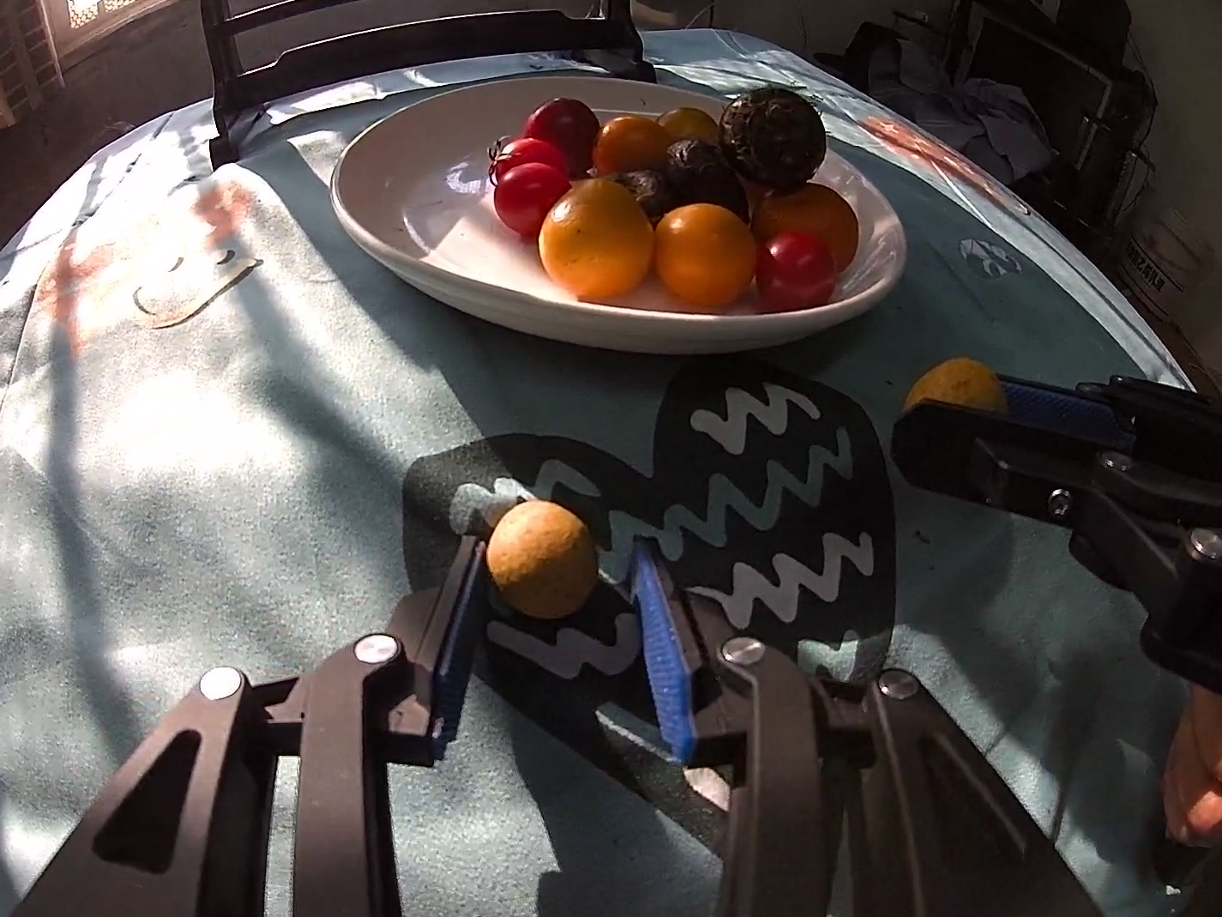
When the spotted yellow-orange fruit at (540,552) is moved over to the white plate at (412,191), does it end up farther from the camera or closer to it?

farther

Which horizontal direction does the red tomato at (797,276) take toward the spotted yellow-orange fruit at (540,552) in this image, right or left?

left

With the white plate at (412,191) as the goal, is the required motion of the light blue cloth at (111,509) to the left or to the right in the image?

right

Is the light blue cloth at (111,509) a place that the white plate at (412,191) reaches by moving closer to the camera or farther from the camera?

closer

Please say whether the spotted yellow-orange fruit at (540,552) is narrow enough for gripper fingers that open to 1 cm. Reply YES or NO.

NO

